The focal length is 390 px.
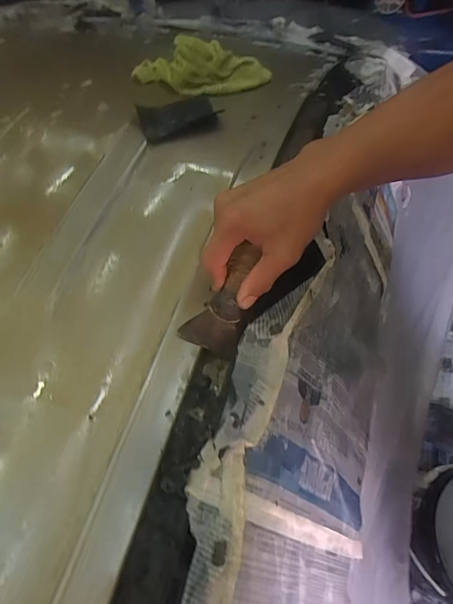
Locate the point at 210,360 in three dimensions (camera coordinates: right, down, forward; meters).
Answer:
(-0.015, 0.055, 0.368)

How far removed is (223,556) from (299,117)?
56.1cm

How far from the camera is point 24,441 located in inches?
12.58

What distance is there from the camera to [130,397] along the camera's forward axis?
0.337 m

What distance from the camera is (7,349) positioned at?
361 millimetres

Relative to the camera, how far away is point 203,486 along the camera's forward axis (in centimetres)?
30.0

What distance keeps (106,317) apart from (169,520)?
7.50 inches

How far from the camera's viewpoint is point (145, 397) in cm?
34.3

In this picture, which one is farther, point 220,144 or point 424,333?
point 424,333

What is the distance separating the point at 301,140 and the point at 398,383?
0.476m

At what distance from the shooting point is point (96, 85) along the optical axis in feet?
1.955

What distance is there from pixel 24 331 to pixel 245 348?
20.9cm

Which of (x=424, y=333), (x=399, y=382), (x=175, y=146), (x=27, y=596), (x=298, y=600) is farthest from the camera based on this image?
(x=424, y=333)

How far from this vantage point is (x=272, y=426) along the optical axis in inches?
13.05

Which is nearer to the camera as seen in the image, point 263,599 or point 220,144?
point 263,599

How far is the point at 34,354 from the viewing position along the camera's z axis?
35.8 cm

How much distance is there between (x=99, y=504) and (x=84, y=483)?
0.020m

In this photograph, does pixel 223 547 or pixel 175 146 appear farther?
pixel 175 146

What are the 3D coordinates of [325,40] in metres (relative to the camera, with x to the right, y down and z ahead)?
(0.226, -0.597, 0.889)

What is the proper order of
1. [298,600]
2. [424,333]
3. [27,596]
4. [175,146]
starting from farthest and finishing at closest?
[424,333], [175,146], [298,600], [27,596]

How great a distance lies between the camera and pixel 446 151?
0.324 meters

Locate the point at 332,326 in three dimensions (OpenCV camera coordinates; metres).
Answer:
(0.116, 0.027, 0.424)

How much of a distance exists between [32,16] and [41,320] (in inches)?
39.61
